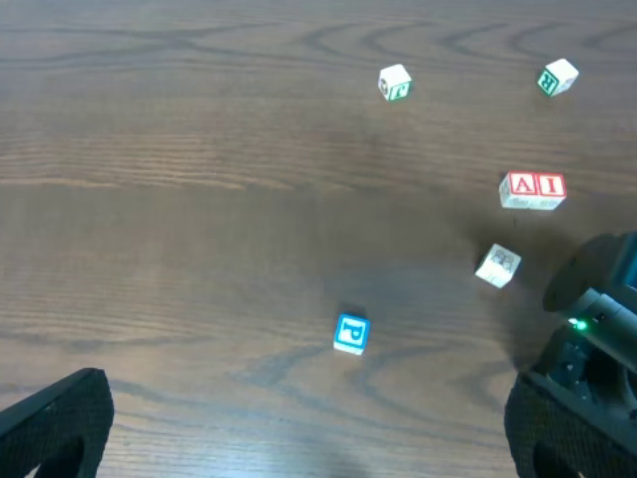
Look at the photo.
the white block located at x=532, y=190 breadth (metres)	0.042
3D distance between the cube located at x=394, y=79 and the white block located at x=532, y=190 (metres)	0.216
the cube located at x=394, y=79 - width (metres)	0.039
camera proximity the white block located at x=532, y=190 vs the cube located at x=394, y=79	white block
